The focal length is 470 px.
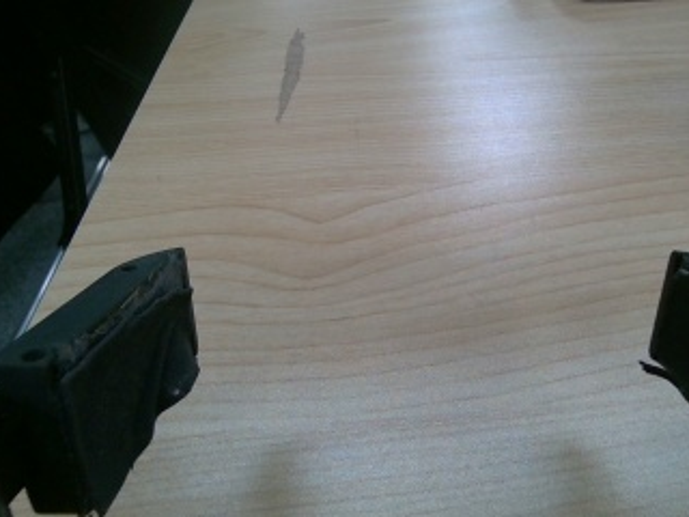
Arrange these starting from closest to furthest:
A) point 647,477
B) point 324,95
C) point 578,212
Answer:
point 647,477
point 578,212
point 324,95

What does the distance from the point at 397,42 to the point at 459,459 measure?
0.21 m

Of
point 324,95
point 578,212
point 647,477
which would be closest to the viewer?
point 647,477

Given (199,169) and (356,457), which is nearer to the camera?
(356,457)

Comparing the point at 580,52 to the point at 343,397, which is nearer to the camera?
the point at 343,397

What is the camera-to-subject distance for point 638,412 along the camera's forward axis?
0.363 feet

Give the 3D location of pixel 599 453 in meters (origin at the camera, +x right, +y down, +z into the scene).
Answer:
(0.060, 0.046, 0.106)

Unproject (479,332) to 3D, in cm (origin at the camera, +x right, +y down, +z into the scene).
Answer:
(3.8, 2.1, 13.0)

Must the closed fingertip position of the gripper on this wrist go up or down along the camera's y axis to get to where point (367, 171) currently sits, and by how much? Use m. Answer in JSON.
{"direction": "up", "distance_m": 0.036}

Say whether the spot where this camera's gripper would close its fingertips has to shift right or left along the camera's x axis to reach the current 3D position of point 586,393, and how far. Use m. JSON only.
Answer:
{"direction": "right", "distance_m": 0.045}

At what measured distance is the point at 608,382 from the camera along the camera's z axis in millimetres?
117

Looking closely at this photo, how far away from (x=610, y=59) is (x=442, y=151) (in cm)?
11.0

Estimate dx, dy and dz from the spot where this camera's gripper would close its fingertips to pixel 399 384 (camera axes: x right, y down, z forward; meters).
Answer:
(-0.003, 0.031, 0.012)

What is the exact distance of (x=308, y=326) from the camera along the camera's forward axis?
0.14 m

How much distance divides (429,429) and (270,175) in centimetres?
11.3

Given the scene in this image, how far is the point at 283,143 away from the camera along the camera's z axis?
0.20m

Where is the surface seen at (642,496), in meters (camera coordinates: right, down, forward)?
(0.066, 0.053, 0.099)

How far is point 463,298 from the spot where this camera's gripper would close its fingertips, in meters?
0.04

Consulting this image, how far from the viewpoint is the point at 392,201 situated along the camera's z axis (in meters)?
0.17

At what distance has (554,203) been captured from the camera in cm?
16.0

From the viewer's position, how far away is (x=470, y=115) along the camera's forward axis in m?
0.20

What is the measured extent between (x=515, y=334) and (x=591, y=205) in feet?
0.20

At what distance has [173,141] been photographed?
0.20 metres

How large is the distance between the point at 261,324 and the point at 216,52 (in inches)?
7.01

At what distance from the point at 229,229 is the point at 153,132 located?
7.6 centimetres

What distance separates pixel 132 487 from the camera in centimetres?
11.3

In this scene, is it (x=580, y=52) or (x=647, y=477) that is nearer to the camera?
(x=647, y=477)
